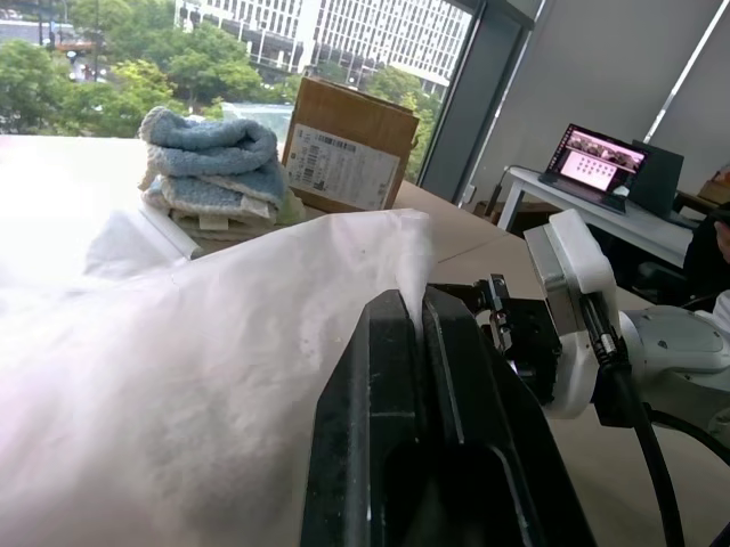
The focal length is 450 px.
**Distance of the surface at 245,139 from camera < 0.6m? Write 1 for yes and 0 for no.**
1

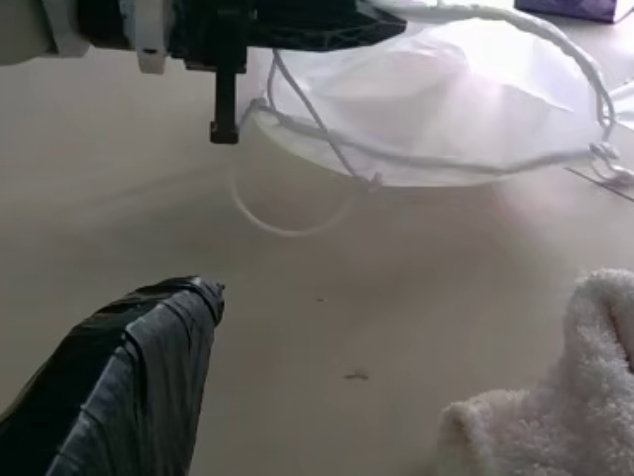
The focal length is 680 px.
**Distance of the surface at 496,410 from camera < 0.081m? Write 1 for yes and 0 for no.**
0

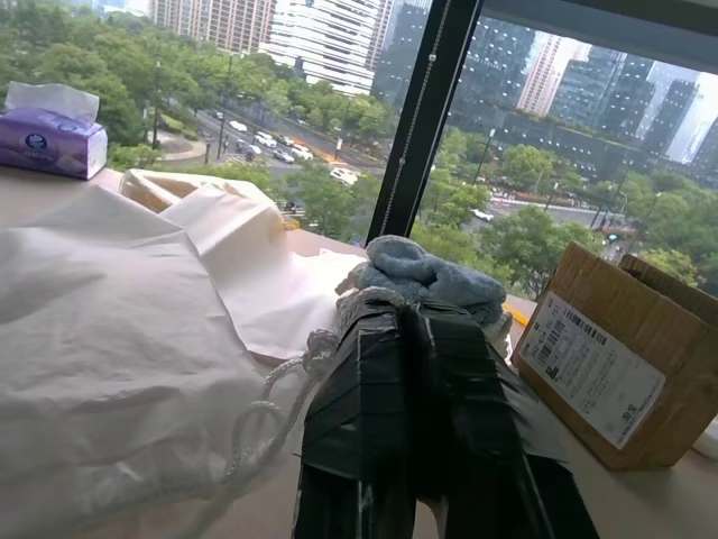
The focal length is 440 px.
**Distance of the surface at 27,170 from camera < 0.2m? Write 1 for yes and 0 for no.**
0

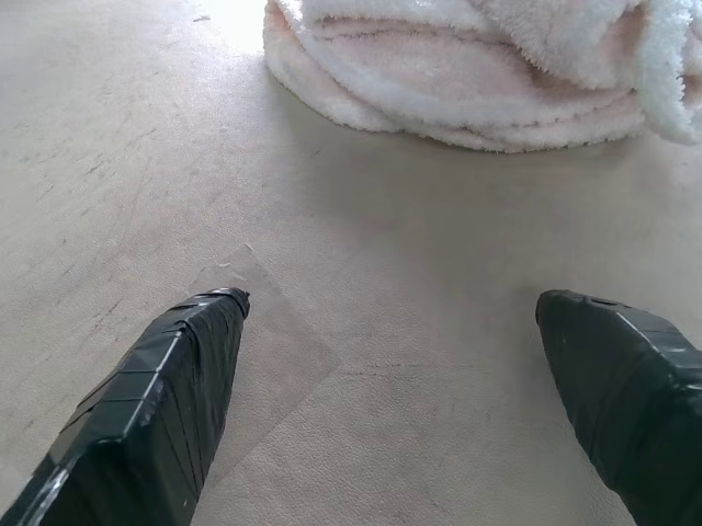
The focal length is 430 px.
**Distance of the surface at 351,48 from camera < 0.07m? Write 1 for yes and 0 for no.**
0

